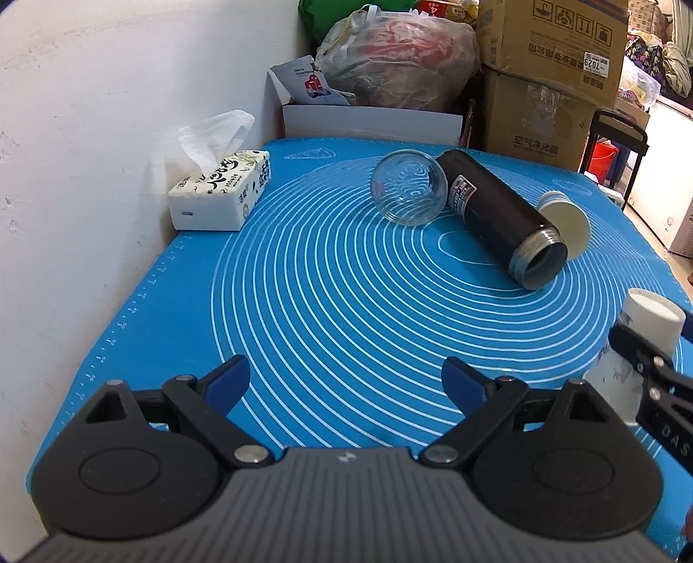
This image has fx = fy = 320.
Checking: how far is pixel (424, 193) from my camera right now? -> The camera is 35.7 cm from pixel (424, 193).
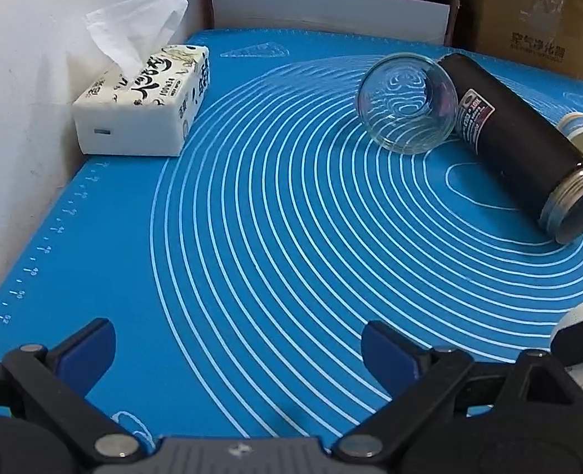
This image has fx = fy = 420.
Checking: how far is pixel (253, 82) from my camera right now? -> The camera is 42.4 cm from pixel (253, 82).
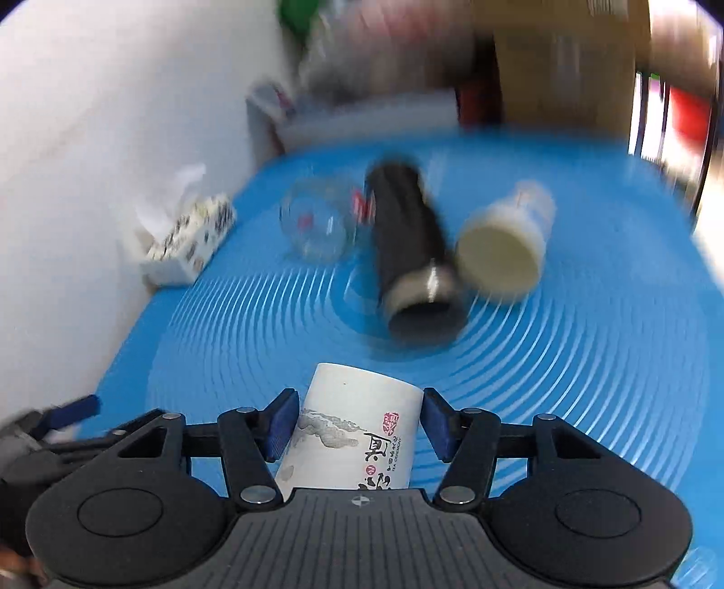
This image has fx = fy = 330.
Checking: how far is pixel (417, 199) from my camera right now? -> The camera is 26.6 cm from pixel (417, 199).
